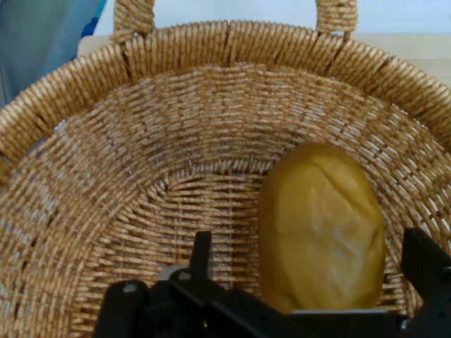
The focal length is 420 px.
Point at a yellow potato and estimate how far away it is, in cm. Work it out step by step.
Pixel: (320, 222)
Opposite edges: (258, 228), (383, 225)
Span in the image = √((383 − 258)² + (228 − 225)²) = 125 px
Physical span ≈ 5.2 cm
Distance from the camera = focal length × physical span ÷ span in the image = 420 × 5.2 ÷ 125 = 17.5 cm
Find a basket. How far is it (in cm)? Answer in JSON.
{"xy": [232, 50], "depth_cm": 20.2}
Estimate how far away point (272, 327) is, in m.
0.099
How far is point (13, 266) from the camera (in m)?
0.205
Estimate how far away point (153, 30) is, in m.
0.190
